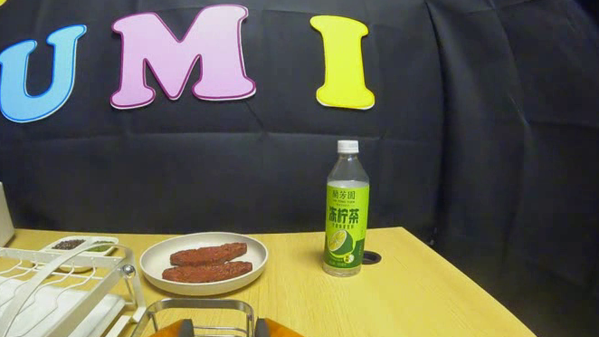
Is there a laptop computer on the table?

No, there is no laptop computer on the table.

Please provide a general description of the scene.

A light wooden table stands before a dark fabric backdrop decorated with large colourful letters. On the table are a pale dish holding two reddish-brown elongated items, a plastic bottle with a green label, and a white wire rack at the left. Part of a metal-framed object and orange-tipped parts appear at the bottom edge.

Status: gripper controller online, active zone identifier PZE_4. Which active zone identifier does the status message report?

The status message reports the active zone identifier as PZE_4.

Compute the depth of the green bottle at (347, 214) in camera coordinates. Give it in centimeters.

40.4 centimeters

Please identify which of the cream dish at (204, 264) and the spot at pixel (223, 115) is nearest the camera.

The cream dish at (204, 264)

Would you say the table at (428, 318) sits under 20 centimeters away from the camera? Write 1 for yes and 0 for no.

0

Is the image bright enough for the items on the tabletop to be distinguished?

Yes, the lighting is sufficient for the items on the tabletop to be distinguished.

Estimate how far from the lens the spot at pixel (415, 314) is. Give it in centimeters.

30.2 centimeters

